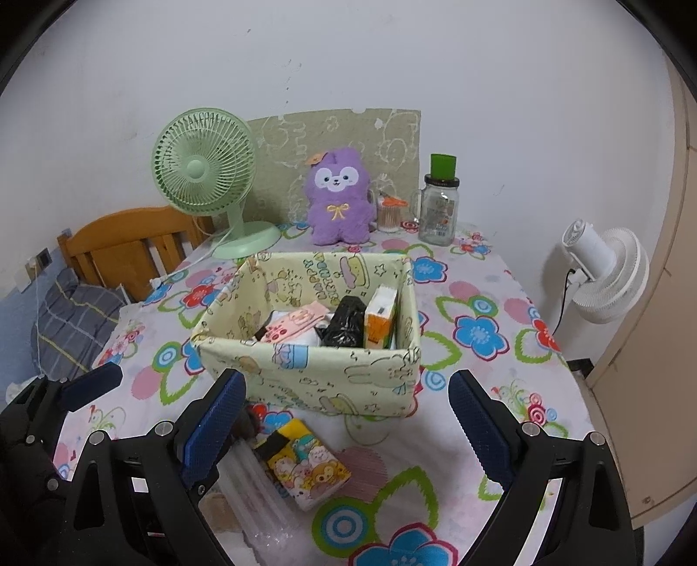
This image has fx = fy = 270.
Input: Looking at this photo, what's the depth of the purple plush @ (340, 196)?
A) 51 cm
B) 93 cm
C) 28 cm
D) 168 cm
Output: A
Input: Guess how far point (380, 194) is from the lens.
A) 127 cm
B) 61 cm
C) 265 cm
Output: B
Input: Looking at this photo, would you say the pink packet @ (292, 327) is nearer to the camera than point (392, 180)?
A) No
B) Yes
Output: B
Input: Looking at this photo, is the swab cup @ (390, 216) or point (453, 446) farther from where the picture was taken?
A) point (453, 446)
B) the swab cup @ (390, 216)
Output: B
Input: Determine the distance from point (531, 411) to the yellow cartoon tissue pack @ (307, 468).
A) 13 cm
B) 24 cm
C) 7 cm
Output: B
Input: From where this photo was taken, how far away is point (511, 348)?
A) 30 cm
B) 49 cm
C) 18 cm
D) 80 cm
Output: A
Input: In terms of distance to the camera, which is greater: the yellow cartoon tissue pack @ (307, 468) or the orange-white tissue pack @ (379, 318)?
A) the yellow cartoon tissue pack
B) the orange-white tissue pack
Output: B
